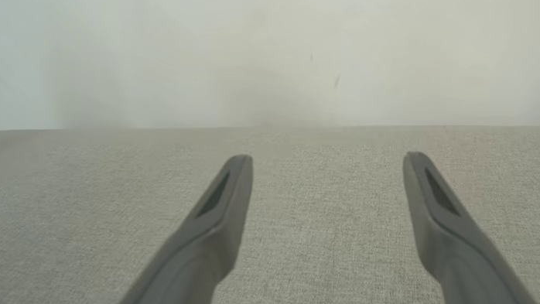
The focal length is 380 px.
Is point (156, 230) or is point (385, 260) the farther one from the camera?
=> point (156, 230)
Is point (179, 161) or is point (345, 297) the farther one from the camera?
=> point (179, 161)
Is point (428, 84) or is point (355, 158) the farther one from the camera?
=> point (428, 84)
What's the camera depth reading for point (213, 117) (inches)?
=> 24.4
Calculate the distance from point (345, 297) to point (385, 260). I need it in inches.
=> 1.3
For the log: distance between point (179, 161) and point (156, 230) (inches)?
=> 4.0
